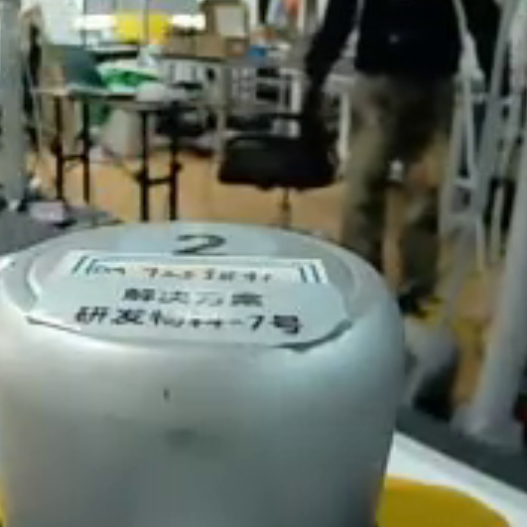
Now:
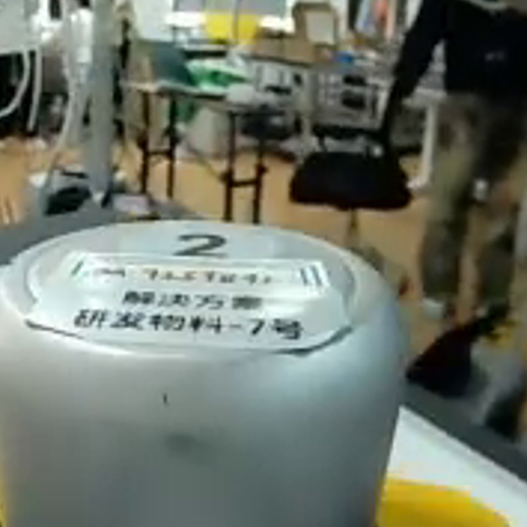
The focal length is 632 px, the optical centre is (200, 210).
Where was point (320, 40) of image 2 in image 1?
[230, 34]
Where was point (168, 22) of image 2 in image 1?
[77, 25]
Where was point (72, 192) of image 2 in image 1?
out of view
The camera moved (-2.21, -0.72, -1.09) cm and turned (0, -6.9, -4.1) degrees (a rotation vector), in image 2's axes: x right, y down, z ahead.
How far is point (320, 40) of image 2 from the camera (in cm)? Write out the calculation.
Same point in image 1: (230, 34)
Lens distortion: too large to triangulate
Estimated depth ~ 431.5 cm
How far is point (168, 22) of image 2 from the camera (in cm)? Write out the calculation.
Same point in image 1: (77, 25)
Lens distortion: too large to triangulate
Estimated depth ~ 507.4 cm
